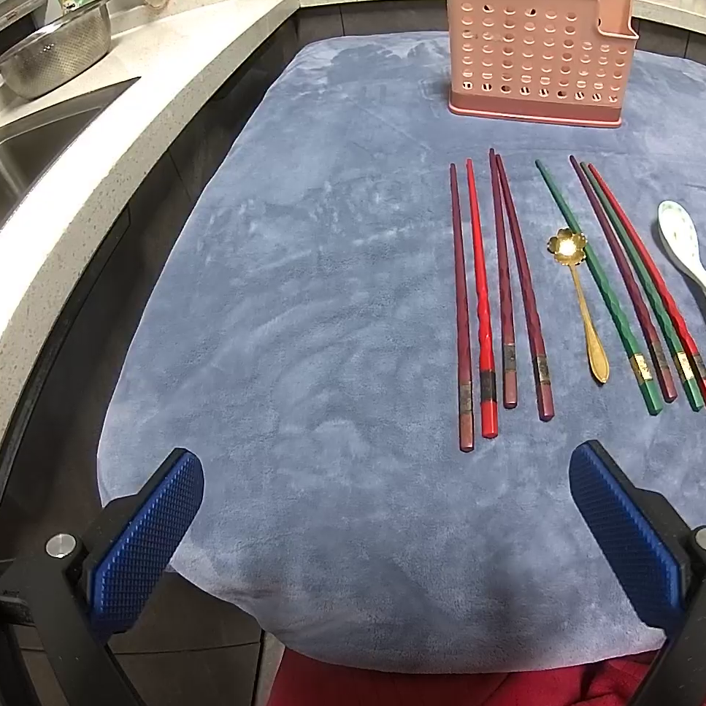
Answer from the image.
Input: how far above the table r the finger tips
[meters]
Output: ~0.111 m
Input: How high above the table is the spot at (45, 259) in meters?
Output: ~0.071 m
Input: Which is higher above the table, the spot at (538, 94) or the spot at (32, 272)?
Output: the spot at (32, 272)
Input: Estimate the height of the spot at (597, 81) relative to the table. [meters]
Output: ~0.052 m
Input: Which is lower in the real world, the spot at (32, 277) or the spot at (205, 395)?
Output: the spot at (205, 395)
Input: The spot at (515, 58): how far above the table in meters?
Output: ~0.068 m
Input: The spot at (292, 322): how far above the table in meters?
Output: ~0.000 m
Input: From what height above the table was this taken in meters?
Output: ~0.238 m
